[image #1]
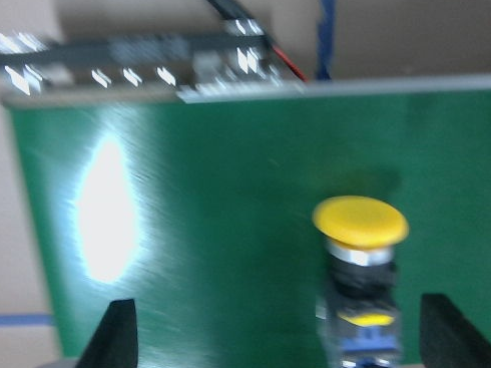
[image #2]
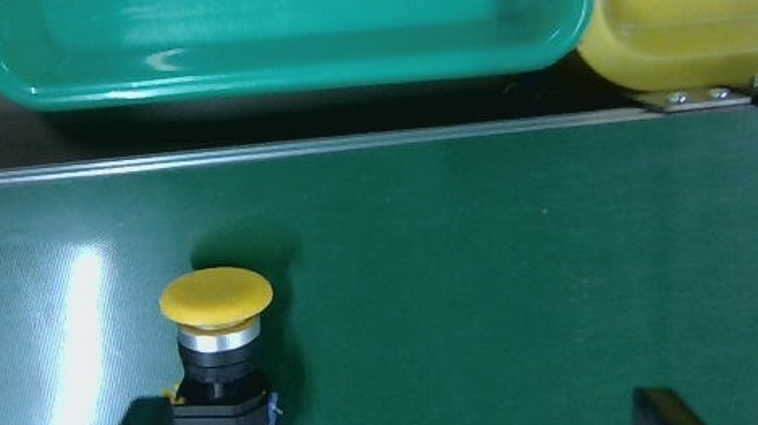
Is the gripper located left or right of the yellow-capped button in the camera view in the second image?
right
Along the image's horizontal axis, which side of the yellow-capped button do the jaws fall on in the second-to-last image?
left
